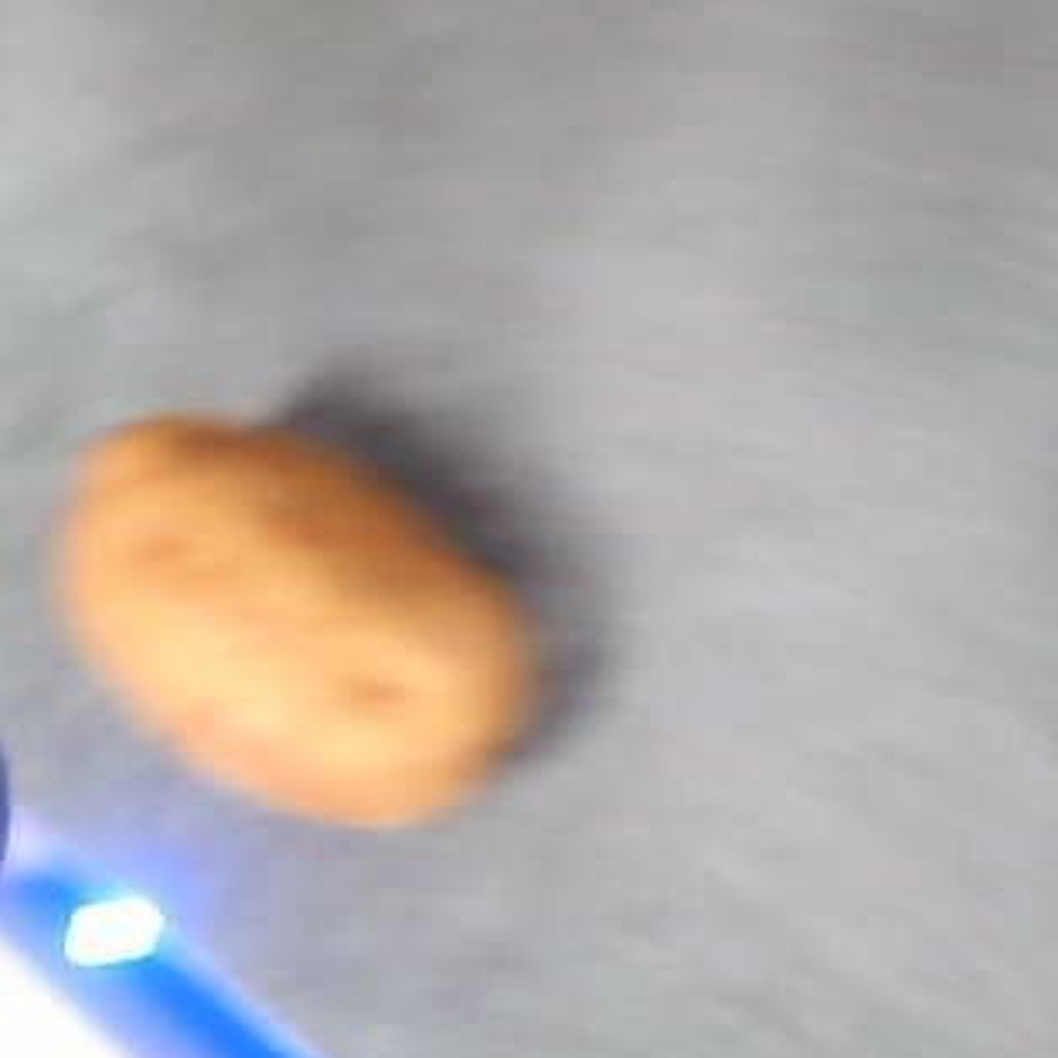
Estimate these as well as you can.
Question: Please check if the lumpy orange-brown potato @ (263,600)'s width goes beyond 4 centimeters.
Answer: yes

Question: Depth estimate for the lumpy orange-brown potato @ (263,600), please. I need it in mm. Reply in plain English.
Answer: The distance between the lens and the lumpy orange-brown potato @ (263,600) is 274 millimeters.

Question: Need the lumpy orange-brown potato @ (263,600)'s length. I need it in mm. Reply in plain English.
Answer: The maximum extent of the lumpy orange-brown potato @ (263,600) is roughly 98 millimeters.

